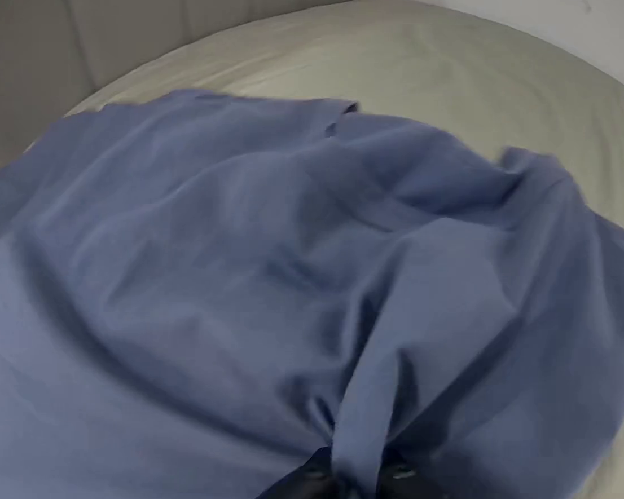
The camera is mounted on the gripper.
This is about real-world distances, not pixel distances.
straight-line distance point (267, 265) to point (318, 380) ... 5.8 cm
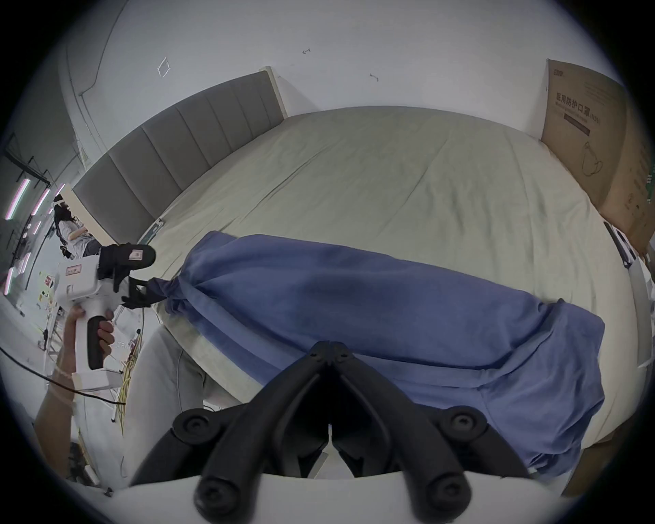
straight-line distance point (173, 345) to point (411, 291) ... 35.4 cm
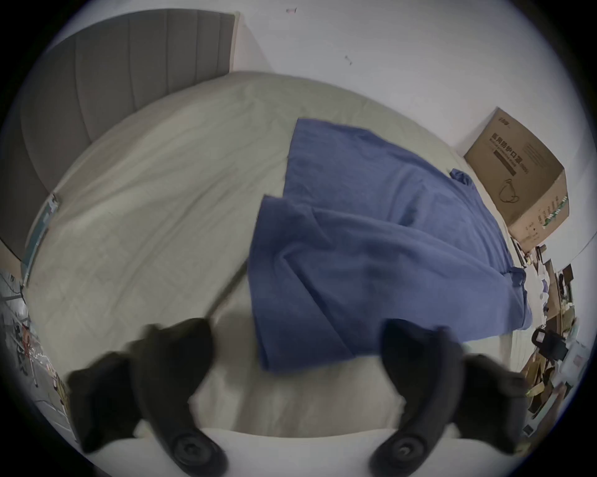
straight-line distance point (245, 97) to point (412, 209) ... 43.6 cm
